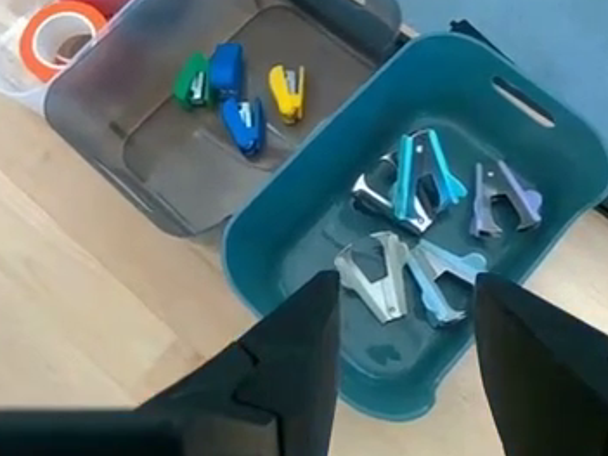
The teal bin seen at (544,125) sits 33 cm from the camera.
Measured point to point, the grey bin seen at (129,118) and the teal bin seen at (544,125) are 29 cm apart.
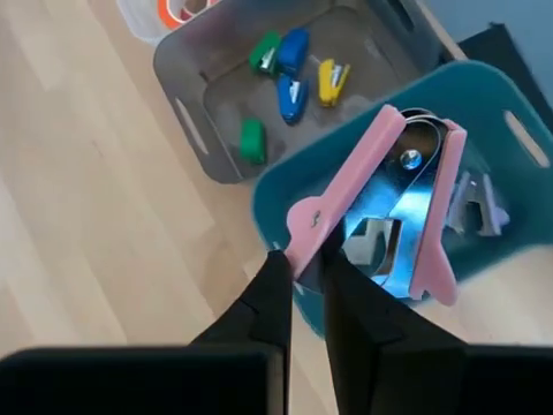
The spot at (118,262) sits 38 cm from the camera.
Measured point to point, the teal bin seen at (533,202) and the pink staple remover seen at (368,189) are 24 cm apart.
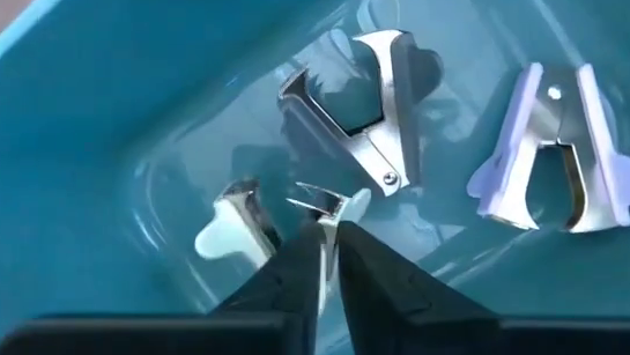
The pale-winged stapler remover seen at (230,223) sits 13 cm from the camera.
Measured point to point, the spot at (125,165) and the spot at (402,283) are 12 cm apart.
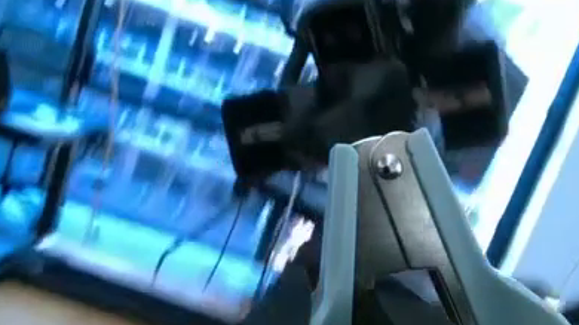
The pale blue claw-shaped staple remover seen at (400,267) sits 10 cm from the camera.
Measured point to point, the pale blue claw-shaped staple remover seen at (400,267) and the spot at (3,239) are 291 cm apart.
